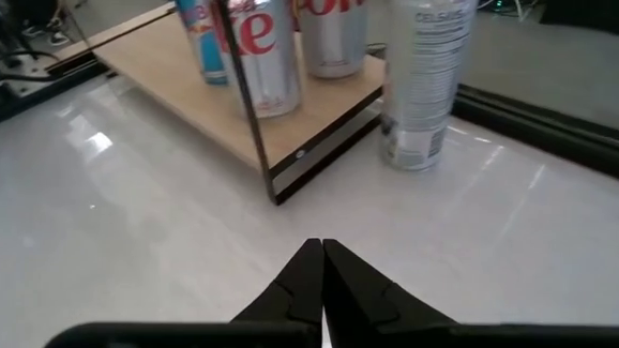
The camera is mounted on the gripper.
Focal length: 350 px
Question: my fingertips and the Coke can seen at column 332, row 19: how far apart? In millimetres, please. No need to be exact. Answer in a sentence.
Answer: It measures 285 mm.

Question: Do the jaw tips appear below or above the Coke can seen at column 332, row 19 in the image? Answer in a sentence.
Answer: In the image, the jaw tips are below the Coke can seen at column 332, row 19.

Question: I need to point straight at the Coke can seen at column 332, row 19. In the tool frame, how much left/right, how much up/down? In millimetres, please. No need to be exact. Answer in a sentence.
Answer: Go 30 mm to the right and 96 mm up.

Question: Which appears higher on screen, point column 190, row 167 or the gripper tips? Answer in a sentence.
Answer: Point column 190, row 167 is higher in the photo.

